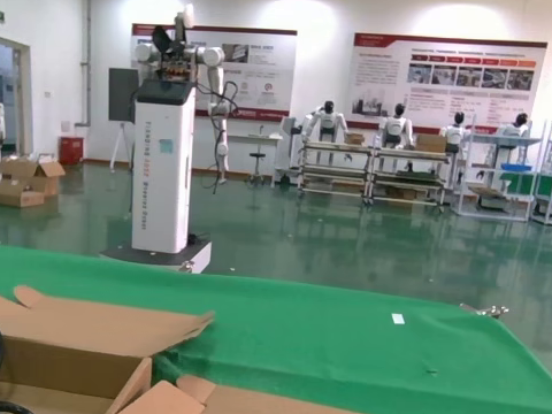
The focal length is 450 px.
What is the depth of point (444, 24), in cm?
612.5
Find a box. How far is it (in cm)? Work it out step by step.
Position in the image: (428, 143)
Edges: (416, 141), (445, 145)
Size in the image = √((445 - 416)² + (145 - 141)²) = 29 px
Real size ≈ 37.5 cm
Depth = focal length × real size / size in the image = 450 × 37.5 / 29 = 581.9 cm
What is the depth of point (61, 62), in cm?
655.3
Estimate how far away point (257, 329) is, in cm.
62.9
